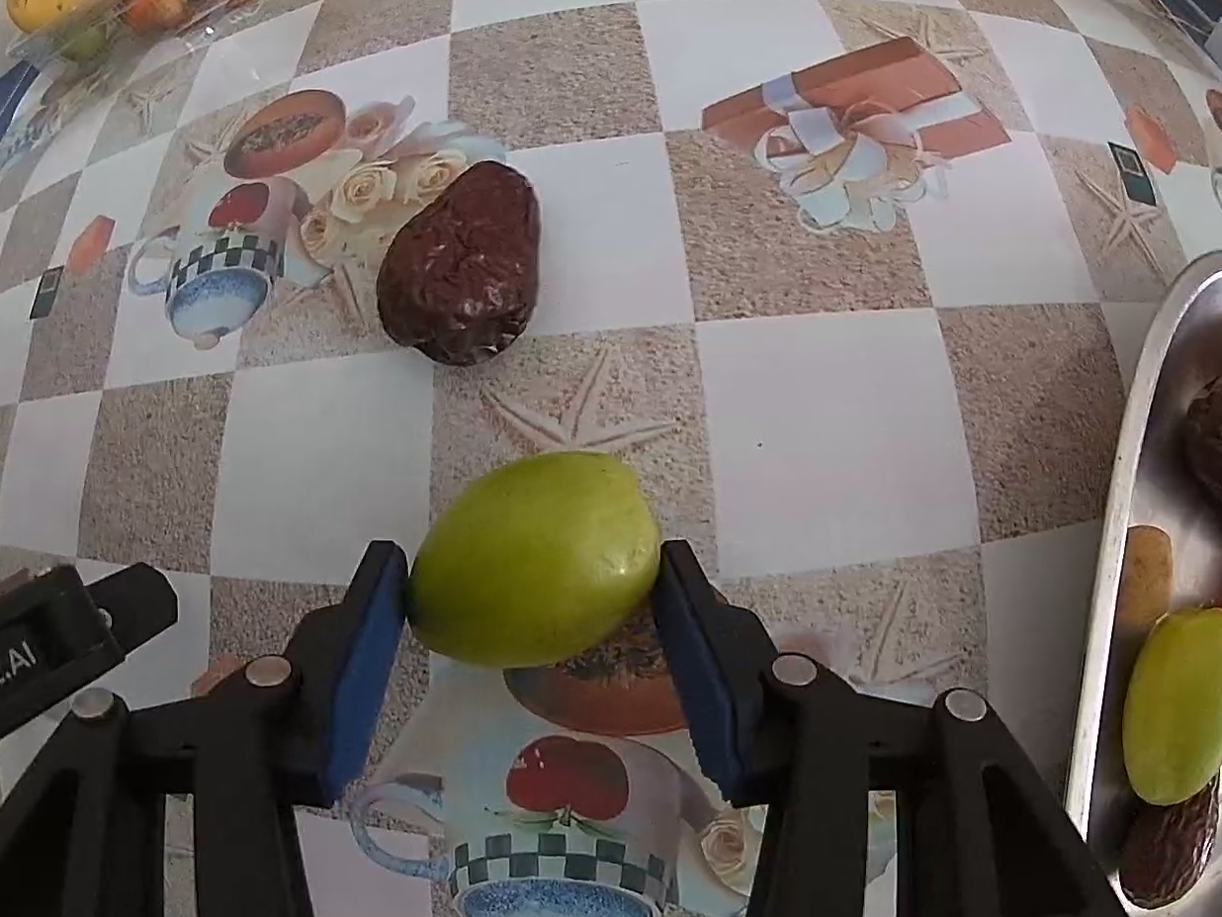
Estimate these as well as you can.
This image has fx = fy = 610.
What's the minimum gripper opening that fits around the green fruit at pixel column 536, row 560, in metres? Around 0.049 metres
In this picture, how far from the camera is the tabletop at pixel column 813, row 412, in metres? Around 0.126 metres
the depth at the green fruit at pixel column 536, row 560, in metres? Around 0.099 metres
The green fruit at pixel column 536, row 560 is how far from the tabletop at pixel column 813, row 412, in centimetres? Around 7.3 centimetres
